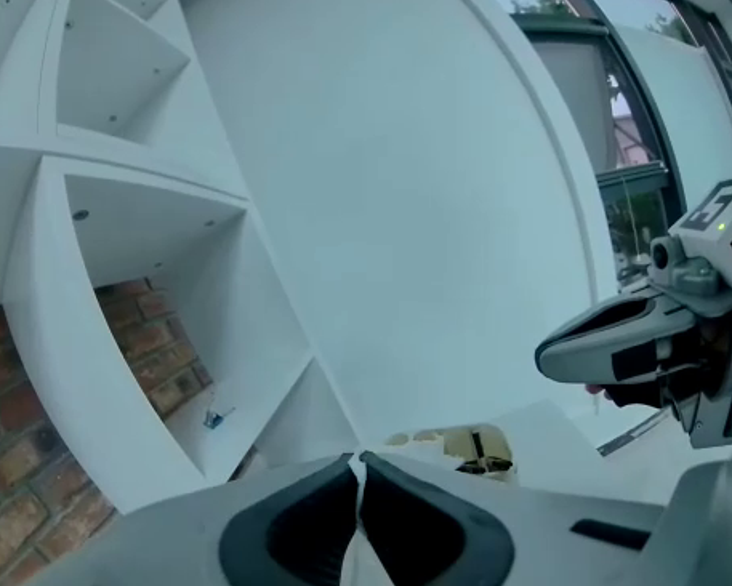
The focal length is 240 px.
Input: If I'm looking through this camera, how far away is the surface at (159, 173)?
Output: about 0.175 metres
Input: Compare the depth of the surface at (136, 410) and the surface at (205, 138); which is closer to the camera?
Output: the surface at (136, 410)
Input: Tell me the distance from the camera to the surface at (183, 271).
Output: about 0.347 metres
